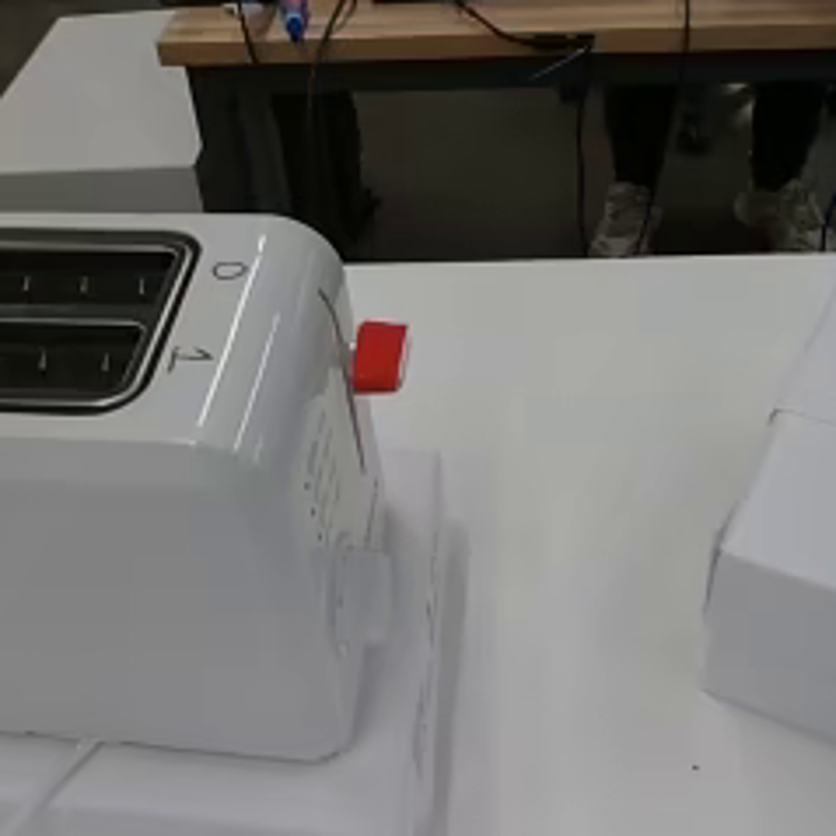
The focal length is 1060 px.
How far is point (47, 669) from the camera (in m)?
0.426
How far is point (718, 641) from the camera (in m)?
0.483
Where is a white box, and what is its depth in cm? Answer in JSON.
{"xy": [92, 131], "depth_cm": 165.5}
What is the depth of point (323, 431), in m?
0.398
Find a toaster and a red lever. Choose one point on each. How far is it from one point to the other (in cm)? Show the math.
Toaster: at (61, 477), depth: about 35.2 cm
Red lever: at (379, 341), depth: about 42.4 cm
Offset in the image plane: about 12.1 cm
Depth offset = 42.4 - 35.2 = 7.2 cm
Distance = sqrt(offset in the image plane^2 + depth offset^2) = sqrt(12.1^2 + 7.2^2) = 14.1 cm
